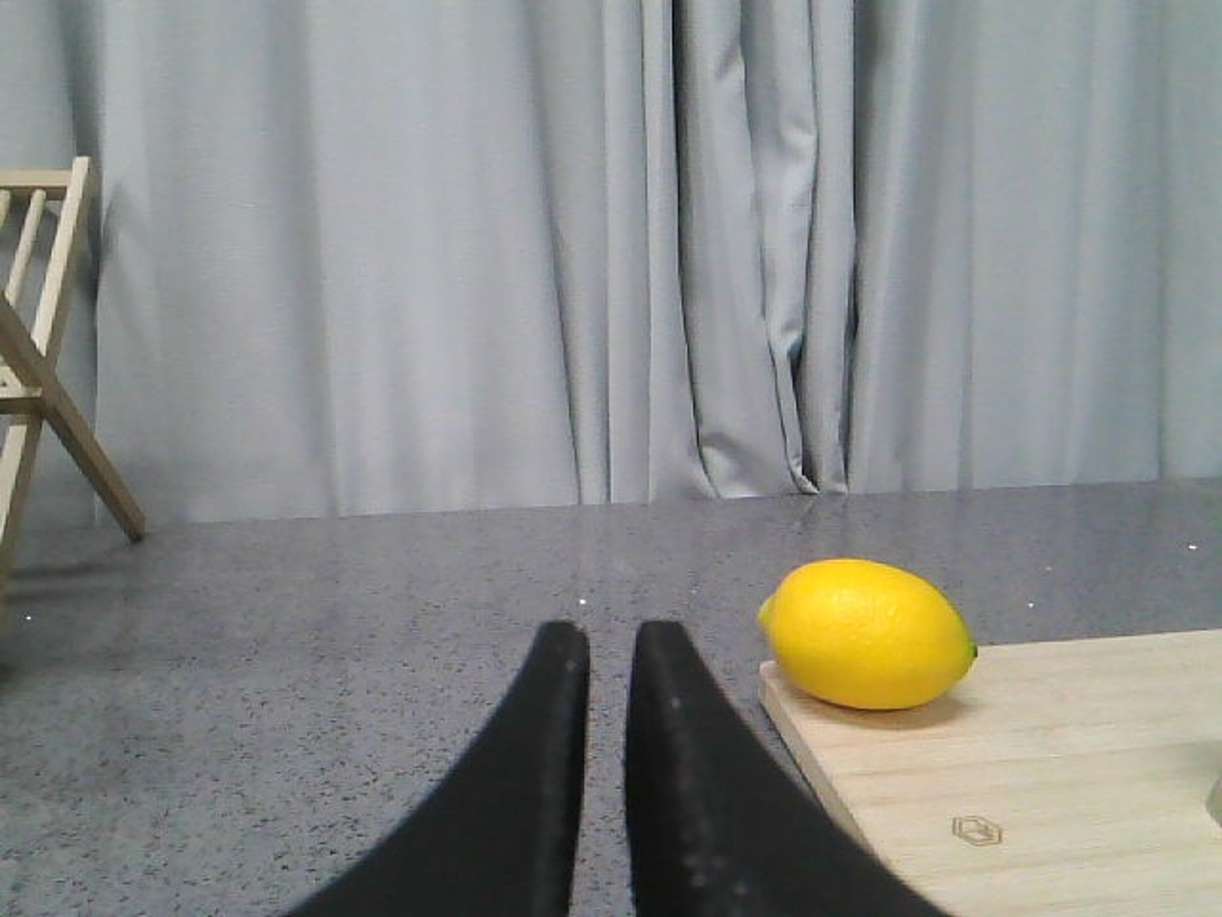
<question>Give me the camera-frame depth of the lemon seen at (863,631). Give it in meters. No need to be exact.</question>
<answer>Roughly 0.39 m from the viewpoint.</answer>
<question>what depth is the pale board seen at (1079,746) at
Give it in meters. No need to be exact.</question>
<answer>It's 0.40 m away.</answer>
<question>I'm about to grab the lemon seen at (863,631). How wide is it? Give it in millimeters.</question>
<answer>Just about 85 mm.</answer>
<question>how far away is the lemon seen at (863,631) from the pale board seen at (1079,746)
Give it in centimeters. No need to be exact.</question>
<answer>10 cm</answer>
